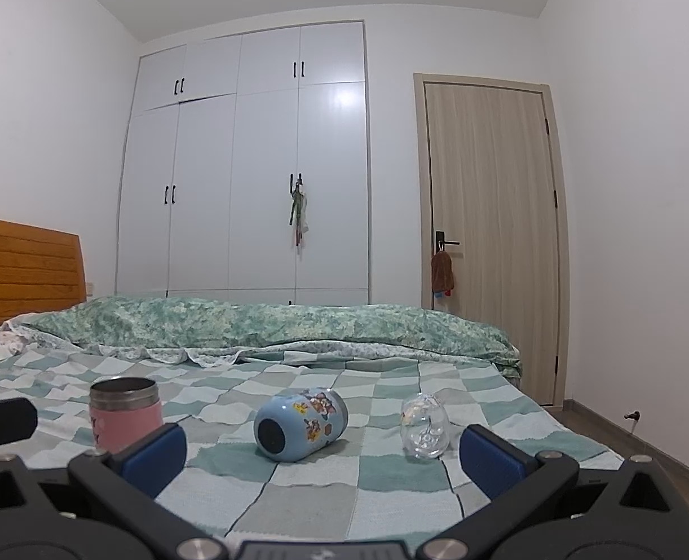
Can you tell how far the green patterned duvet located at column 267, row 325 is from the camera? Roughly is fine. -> 4 ft
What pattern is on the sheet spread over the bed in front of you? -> Checks of green, grey and white
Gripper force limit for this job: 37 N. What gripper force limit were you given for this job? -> 37 N
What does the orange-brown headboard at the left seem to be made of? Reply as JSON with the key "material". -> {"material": "wood"}
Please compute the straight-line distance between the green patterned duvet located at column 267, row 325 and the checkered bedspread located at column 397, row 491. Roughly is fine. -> 3 ft
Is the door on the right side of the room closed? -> Yes, the door is closed.
